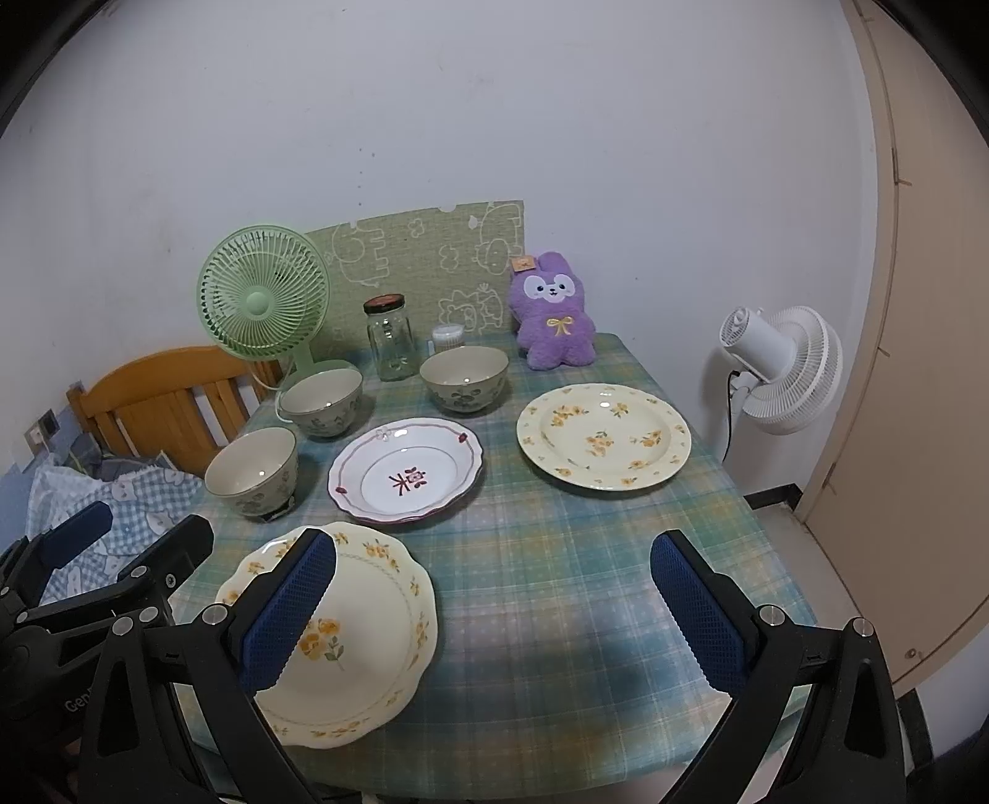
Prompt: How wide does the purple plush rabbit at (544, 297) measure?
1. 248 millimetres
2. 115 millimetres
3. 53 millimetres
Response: 2.

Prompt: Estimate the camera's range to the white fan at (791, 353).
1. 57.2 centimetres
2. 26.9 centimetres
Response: 1.

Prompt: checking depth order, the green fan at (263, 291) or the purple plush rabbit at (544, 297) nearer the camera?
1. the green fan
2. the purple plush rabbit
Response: 1.

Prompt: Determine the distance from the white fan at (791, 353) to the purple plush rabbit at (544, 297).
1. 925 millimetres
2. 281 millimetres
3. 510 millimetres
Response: 3.

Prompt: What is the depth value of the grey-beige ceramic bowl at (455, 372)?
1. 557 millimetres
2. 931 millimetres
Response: 1.

